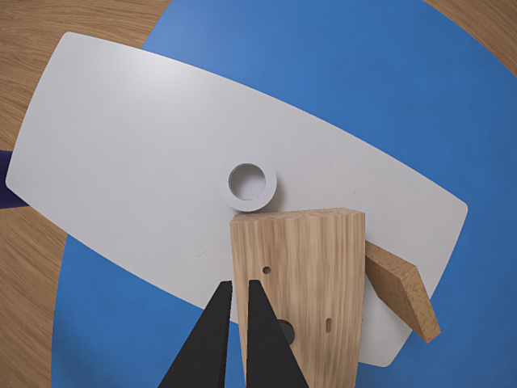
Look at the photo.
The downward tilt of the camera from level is 88°.
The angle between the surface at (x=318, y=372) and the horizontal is 0°.
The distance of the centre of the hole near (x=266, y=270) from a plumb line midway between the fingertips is 0.023 meters.
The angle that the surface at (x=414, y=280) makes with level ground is 0°.
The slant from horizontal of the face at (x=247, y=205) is 0°.
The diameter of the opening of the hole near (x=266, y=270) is 0.006 meters.
